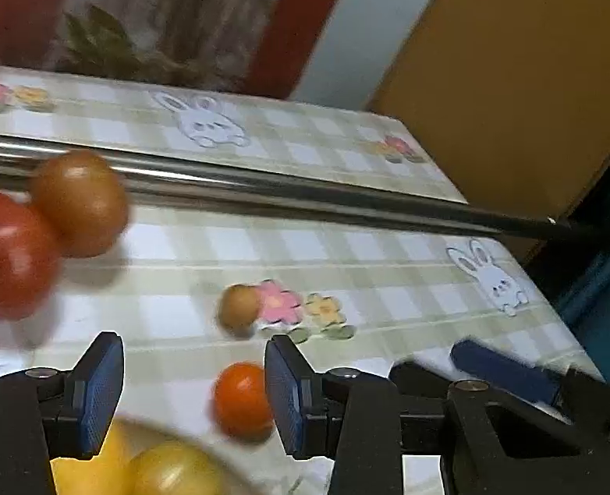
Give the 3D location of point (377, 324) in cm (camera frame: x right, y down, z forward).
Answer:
(5.5, 5.7, 43.3)

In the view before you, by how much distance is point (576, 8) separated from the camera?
617mm

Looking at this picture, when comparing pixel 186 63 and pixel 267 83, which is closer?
pixel 186 63

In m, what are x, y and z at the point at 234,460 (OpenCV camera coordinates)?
(-0.034, 0.113, 0.294)

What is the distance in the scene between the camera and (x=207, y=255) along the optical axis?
39.7cm

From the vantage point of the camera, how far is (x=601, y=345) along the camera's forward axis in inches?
24.91

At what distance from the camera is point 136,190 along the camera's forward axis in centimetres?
39.7

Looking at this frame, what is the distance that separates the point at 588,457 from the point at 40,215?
0.293 meters

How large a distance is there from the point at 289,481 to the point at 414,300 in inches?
8.49

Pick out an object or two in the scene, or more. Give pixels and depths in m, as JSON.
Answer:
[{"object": "pale dish", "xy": [237, 484], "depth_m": 0.259}]

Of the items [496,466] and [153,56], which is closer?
[496,466]

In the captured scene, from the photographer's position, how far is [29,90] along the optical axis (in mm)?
434

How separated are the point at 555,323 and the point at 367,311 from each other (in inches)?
10.04

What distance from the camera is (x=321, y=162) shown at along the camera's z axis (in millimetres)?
569

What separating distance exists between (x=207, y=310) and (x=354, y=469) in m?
0.293

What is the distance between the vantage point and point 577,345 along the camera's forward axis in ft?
1.835

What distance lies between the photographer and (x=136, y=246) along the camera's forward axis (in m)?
0.369

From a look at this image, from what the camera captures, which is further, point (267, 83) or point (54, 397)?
point (267, 83)
